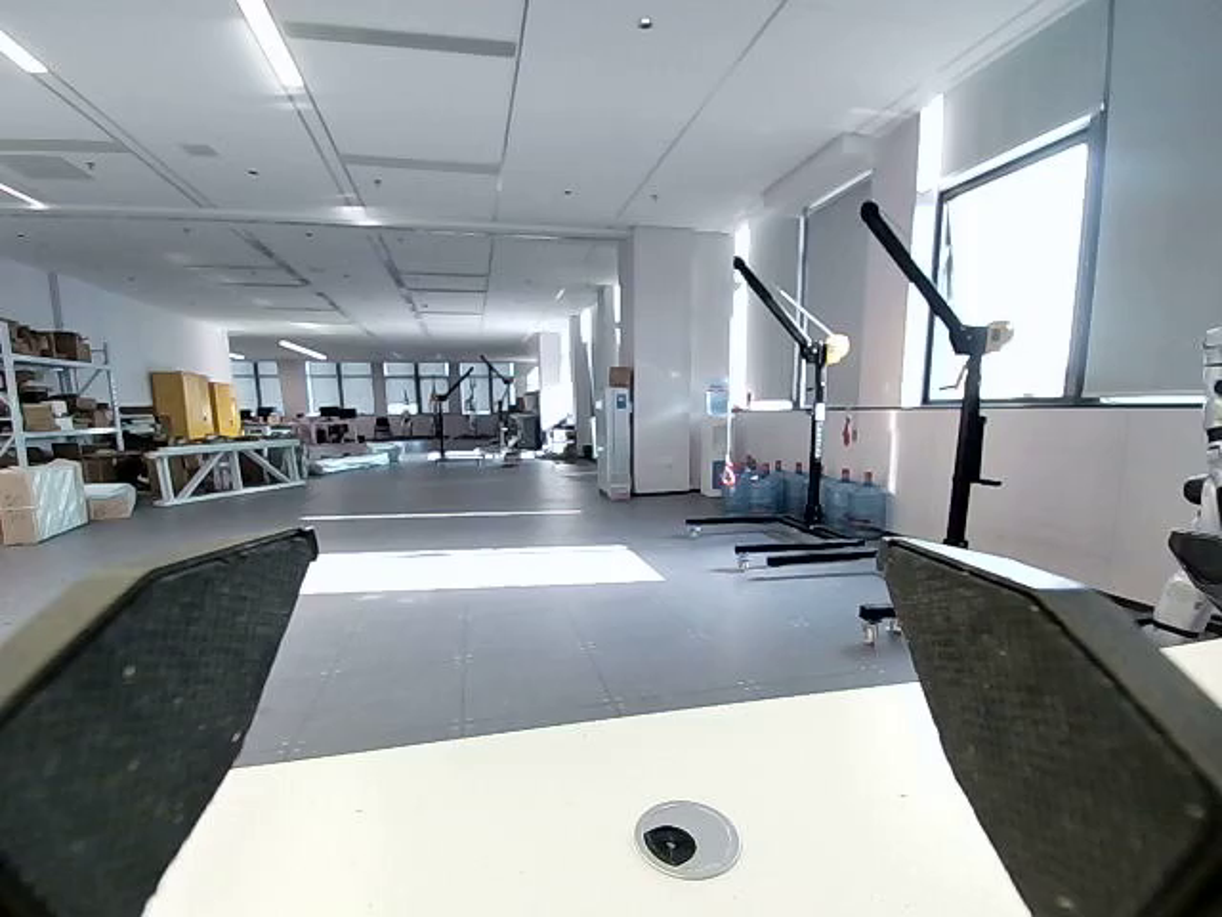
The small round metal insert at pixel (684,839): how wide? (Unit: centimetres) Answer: about 5.7 centimetres
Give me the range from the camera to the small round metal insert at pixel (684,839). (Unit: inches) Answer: about 12.8 inches
